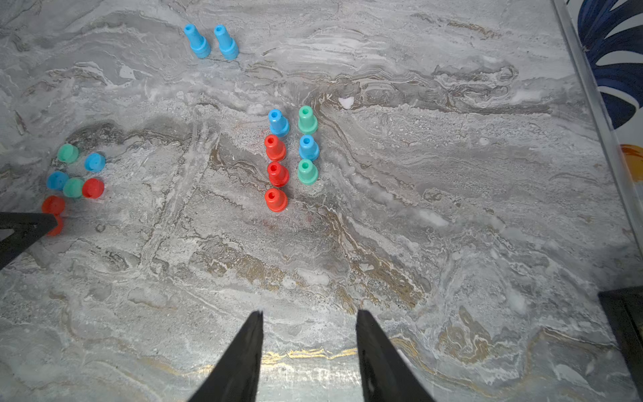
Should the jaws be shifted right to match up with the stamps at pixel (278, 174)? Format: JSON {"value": false}
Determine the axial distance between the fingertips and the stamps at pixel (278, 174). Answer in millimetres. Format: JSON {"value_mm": 185}
